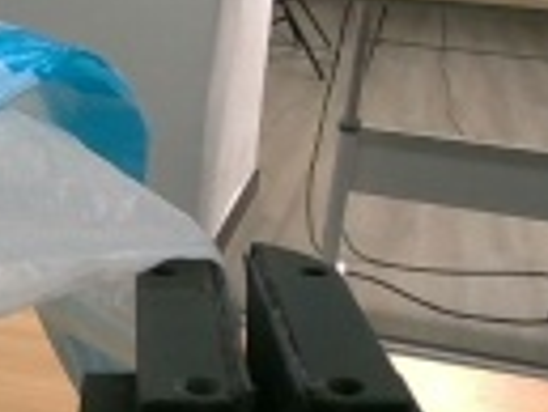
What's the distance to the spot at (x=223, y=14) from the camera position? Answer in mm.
1833 mm.

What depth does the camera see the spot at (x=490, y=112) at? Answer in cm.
372.6 cm.

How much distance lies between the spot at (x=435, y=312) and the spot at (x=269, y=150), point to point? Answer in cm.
111.9 cm.

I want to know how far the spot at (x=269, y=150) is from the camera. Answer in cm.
305.0 cm.

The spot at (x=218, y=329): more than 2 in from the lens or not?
Yes.

